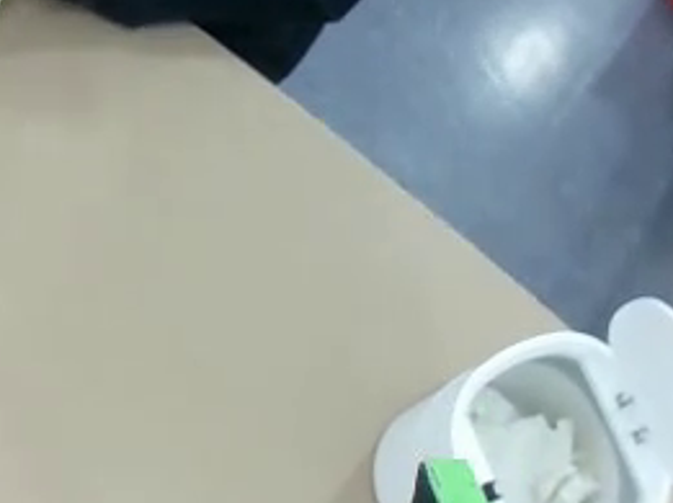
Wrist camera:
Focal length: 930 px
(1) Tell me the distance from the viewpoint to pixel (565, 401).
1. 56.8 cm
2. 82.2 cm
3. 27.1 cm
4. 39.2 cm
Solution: 1. 56.8 cm
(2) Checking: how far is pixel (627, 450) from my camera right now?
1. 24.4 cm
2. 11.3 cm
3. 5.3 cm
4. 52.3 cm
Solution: 4. 52.3 cm
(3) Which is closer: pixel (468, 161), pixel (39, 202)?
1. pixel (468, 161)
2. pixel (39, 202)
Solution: 2. pixel (39, 202)
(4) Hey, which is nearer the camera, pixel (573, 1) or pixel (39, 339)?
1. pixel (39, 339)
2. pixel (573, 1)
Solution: 1. pixel (39, 339)
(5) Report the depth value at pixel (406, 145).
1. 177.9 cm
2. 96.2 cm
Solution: 1. 177.9 cm
